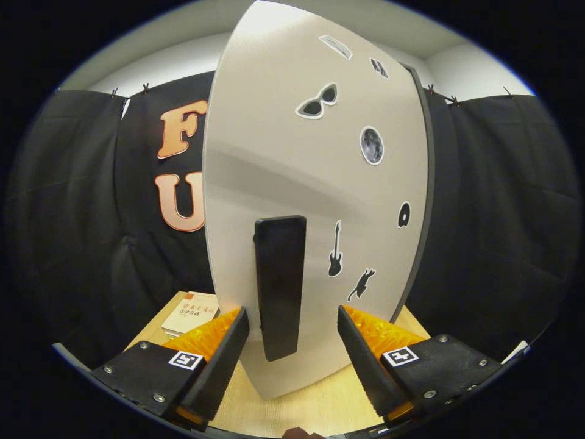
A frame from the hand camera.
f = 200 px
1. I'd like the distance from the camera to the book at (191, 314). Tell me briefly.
Its depth is about 53.0 centimeters.
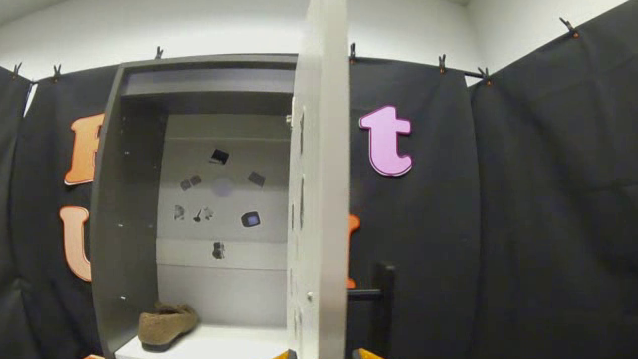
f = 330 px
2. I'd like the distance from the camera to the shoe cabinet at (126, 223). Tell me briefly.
Its depth is about 57.8 centimeters.
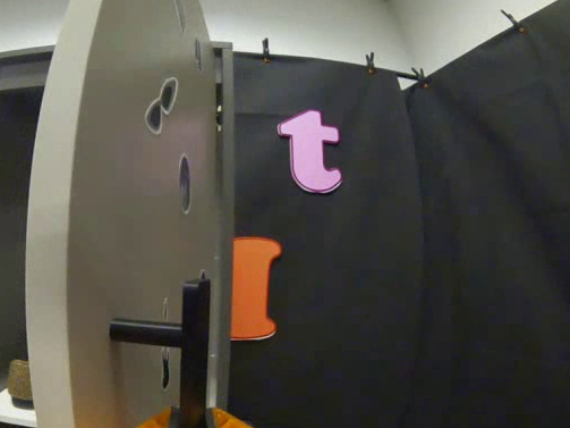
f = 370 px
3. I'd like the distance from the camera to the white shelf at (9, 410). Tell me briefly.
Its depth is about 33.7 centimeters.
